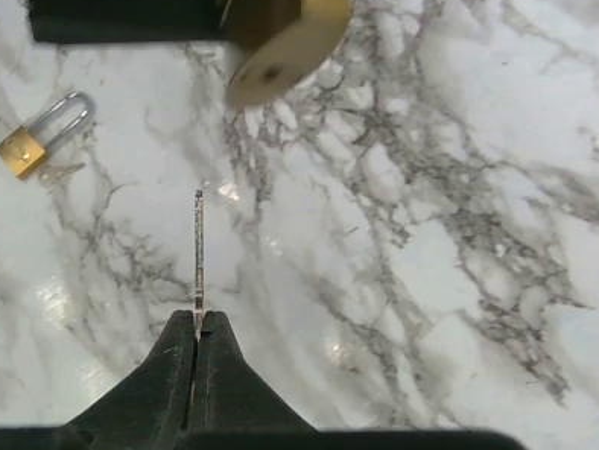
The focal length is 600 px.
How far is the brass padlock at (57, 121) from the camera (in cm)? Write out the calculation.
True size ≈ 7.5 cm
Edges: (6, 165), (88, 96)
Apparent size = √((88 - 6)² + (165 - 96)²) = 107 px
Depth = focal length · true size / apparent size = 600 · 7.5 / 107 = 42.1 cm
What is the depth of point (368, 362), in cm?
34.9
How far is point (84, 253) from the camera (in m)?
0.395
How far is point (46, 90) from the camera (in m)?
0.433
